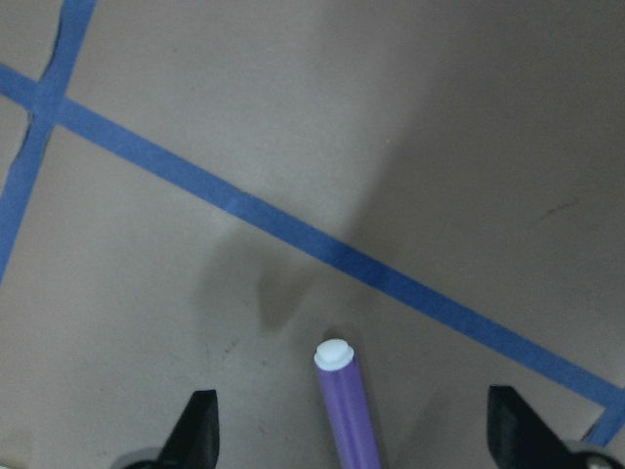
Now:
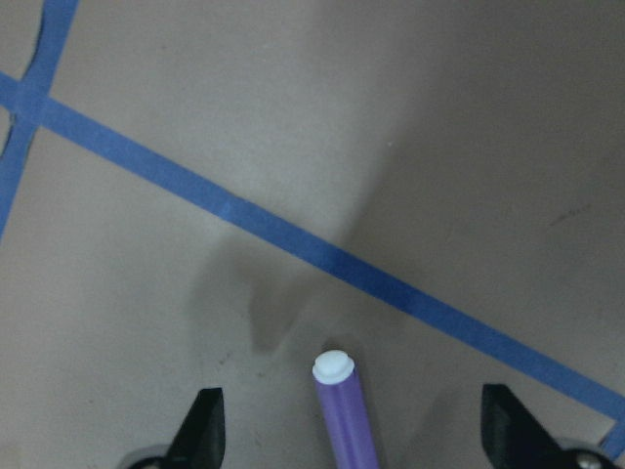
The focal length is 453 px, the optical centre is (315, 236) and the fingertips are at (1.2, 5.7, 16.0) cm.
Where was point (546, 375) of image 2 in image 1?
[537, 363]
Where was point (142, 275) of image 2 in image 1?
[152, 267]
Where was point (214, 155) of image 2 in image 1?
[221, 153]
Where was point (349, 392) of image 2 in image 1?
[349, 379]
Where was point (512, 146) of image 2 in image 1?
[505, 143]
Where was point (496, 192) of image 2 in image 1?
[489, 187]
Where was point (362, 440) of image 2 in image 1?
[362, 424]
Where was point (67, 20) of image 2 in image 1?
[84, 24]
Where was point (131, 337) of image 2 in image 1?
[141, 327]
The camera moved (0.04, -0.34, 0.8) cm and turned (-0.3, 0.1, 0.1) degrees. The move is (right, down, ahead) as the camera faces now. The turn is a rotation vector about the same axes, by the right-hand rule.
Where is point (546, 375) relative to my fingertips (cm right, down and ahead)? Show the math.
Match in image 1: (537, 363)
Lens distortion: small
Corrected for the turn = (537, 363) rotated by (0.3, -0.1, -0.1) degrees = (536, 360)
Shift in y = 360 − 375 = -15 px
Pixels from centre = 360 − 236 = 124 px
Depth = (focal length × move down − pixels from centre × move ahead) / shift = (453 × (-0.34) − 124 × 0.8) / (-15) = (-154.02 − 99.2) / (-15) = -253.22 / (-15) = 16.9 cm
Right of the camera = (x − centre x) × depth / focal length = (546 − 315) × 16.9 / 453 = 8.6 cm
Down from the camera = (y − centre y) × depth / focal length = (375 − 236) × 16.9 / 453 = 5.2 cm
Offset = (right, down, depth) − fingertips = (8.6, 5.2, 16.9) − (1.2, 5.7, 16.0) = (7.4, -0.5, 0.9) cm
Between the fingers? no
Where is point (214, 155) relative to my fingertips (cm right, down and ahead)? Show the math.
Match in image 1: (221, 153)
Lens distortion: small
Corrected for the turn = (221, 153) rotated by (0.3, -0.1, -0.1) degrees = (220, 151)
Shift in x = 220 − 214 = 6 px, too small to triangulate
Depth by eye ≈ 15.0 cm
Right of the camera = (x − centre x) × depth / focal length = (214 − 315) × 15.0 / 453 = -3.3 cm
Down from the camera = (y − centre y) × depth / focal length = (155 − 236) × 15.0 / 453 = -2.7 cm
Offset = (right, down, depth) − fingertips = (-3.3, -2.7, 15.0) − (1.2, 5.7, 16.0) = (-4.5, -8.4, -1.0) cm
Between the fingers? no
